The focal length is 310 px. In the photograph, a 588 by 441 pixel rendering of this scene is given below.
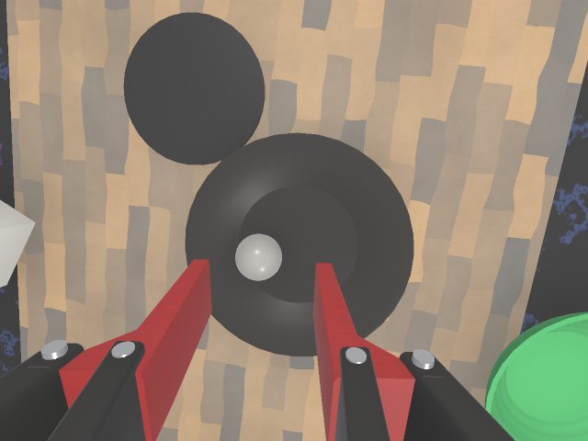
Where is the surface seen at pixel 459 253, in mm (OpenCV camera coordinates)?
(109, 21, 203)

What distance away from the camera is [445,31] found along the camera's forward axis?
184 mm

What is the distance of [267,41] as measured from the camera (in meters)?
0.194

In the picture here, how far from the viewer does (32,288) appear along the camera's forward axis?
0.237 metres

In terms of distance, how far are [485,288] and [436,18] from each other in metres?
0.171

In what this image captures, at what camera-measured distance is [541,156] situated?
0.621 feet

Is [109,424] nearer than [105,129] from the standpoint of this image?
Yes

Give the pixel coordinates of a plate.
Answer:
(310, 227)

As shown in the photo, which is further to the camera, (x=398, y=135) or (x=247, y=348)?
(x=247, y=348)

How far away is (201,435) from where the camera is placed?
243 mm

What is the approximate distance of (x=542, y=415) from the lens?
0.691 ft

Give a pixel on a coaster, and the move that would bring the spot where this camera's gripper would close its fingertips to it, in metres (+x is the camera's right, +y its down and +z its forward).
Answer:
[194, 88], offset (-0.052, -0.111, 0.076)

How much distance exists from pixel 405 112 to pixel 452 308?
0.133m

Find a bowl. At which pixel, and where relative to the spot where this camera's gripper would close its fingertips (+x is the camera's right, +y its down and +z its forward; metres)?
(543, 382), offset (0.179, 0.082, 0.084)

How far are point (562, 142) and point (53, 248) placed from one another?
351 millimetres

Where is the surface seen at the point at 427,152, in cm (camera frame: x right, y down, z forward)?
(8.4, -4.3, 19.5)

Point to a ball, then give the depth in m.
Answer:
(258, 257), 0.182 m

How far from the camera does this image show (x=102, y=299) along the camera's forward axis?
0.233 metres

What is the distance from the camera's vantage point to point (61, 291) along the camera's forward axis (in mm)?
235

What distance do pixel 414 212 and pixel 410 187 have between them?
0.054ft

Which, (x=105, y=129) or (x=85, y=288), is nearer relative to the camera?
(x=105, y=129)
